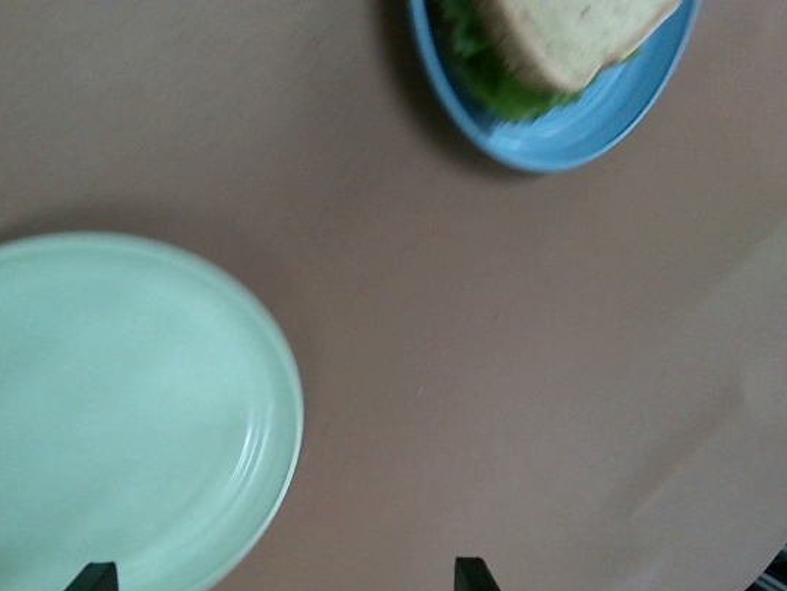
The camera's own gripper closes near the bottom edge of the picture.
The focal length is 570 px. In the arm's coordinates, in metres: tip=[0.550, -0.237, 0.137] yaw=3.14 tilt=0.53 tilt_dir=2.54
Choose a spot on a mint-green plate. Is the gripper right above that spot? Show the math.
Mint-green plate: at (76, 398)
Going straight down, the gripper lands at: (183, 393)
Error right in the image ≈ -0.048 m
Error up in the image ≈ 0.008 m
Image right, in the arm's axes = (cos(yaw), sin(yaw)) = (cos(3.14), sin(3.14)) = (-1.000, 0.002)
Image up, in the arm's axes = (-sin(yaw), cos(yaw)) = (-0.002, -1.000)
Move = error right × image right + error up × image up = -0.048 × (-1.000, 0.002) + 0.008 × (-0.002, -1.000) = (0.048, -0.008) m
Goal = tip + move = (0.550, -0.237) + (0.048, -0.008) = (0.598, -0.245) m
Length of the move = √(0.048² + (-0.008)²) = 0.049 m
Lined up (within 0.02 m)? 0.049 ≥ 0.02, so no
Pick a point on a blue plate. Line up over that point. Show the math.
Blue plate: at (574, 135)
Going straight down, the gripper lands at: (183, 393)
Error right in the image ≈ 0.239 m
Error up in the image ≈ 0.114 m
Image right, in the arm's axes = (cos(yaw), sin(yaw)) = (cos(3.14), sin(3.14)) = (-1.000, 0.002)
Image up, in the arm's axes = (-sin(yaw), cos(yaw)) = (-0.002, -1.000)
Move = error right × image right + error up × image up = 0.239 × (-1.000, 0.002) + 0.114 × (-0.002, -1.000) = (-0.239, -0.114) m
Goal = tip + move = (0.550, -0.237) + (-0.239, -0.114) = (0.311, -0.351) m
Length of the move = √((-0.239)² + (-0.114)²) = 0.265 m
Lined up to begin with (within 0.02 m)? 0.265 ≥ 0.02, so no
